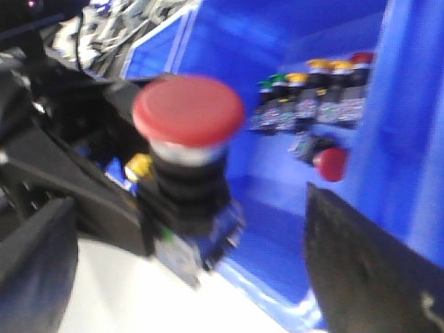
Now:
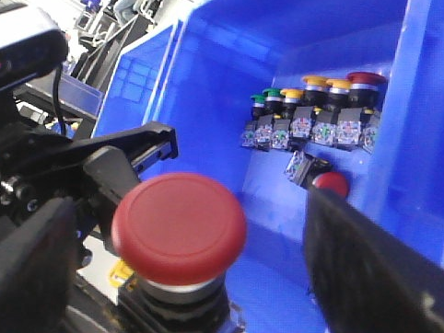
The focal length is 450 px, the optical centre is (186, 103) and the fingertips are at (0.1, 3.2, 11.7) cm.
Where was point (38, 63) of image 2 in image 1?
[65, 4]
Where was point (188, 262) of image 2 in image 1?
[195, 129]
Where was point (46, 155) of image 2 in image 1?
[71, 86]
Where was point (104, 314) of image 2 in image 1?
[125, 202]
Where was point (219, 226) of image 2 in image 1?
[221, 109]
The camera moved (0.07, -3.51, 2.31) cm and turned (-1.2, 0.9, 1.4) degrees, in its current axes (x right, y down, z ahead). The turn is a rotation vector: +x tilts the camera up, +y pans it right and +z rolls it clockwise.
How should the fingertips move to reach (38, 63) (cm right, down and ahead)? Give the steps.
In image 1: (65, 4)
Lens distortion: small
Corrected for the turn = (65, 4) rotated by (1.2, -0.9, -1.4) degrees = (54, -3)
Shift in y = -3 - 63 = -66 px
Pixels from centre = -3 - 103 = -106 px
Depth = (focal length × move down - pixels from centre × move ahead) / shift = (450 × (-3.51) - (-106) × 2.31) / (-66) = (-1579.5 - (-244.86)) / (-66) = -1334.64 / (-66) = 20.2 cm
Right of the camera = (x - centre x) × depth / focal length = (38 - 186) × 20.2 / 450 = -6.6 cm
Down from the camera = (y - centre y) × depth / focal length = (63 - 103) × 20.2 / 450 = -1.8 cm
Offset = (right, down, depth) - fingertips = (-6.6, -1.8, 20.2) - (0.1, 3.2, 11.7) = (-6.7, -5.0, 8.5) cm
Would the fingertips close on that exact spot? no
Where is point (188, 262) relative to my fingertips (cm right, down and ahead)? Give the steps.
In image 1: (195, 129)
Lens distortion: small
Corrected for the turn = (195, 129) rotated by (1.2, -0.9, -1.4) degrees = (188, 119)
Shift in y = 119 - 262 = -143 px
Pixels from centre = 119 - 103 = 16 px
Depth = (focal length × move down - pixels from centre × move ahead) / shift = (450 × (-3.51) - 16 × 2.31) / (-143) = (-1579.5 - 36.96) / (-143) = -1616.46 / (-143) = 11.3 cm
Right of the camera = (x - centre x) × depth / focal length = (188 - 186) × 11.3 / 450 = 0.1 cm
Down from the camera = (y - centre y) × depth / focal length = (262 - 103) × 11.3 / 450 = 4.0 cm
Offset = (right, down, depth) - fingertips = (0.1, 4.0, 11.3) - (0.1, 3.2, 11.7) = (0.0, 0.8, -0.4) cm
Would the fingertips close on that exact spot? yes
